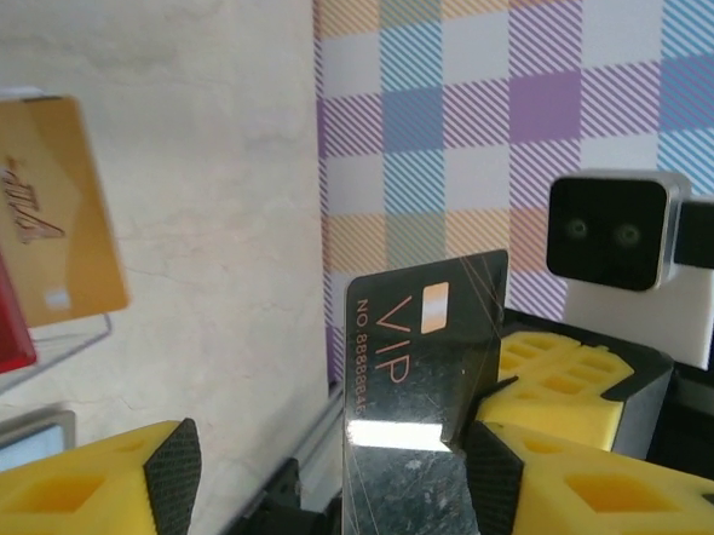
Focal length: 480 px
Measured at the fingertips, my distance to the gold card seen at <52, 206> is 15.0cm.
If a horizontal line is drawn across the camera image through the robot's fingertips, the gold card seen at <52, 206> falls above it.
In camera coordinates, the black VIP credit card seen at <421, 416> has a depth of 11.4cm.
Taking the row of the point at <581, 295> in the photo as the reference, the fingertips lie below it.
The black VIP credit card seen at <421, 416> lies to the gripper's right.
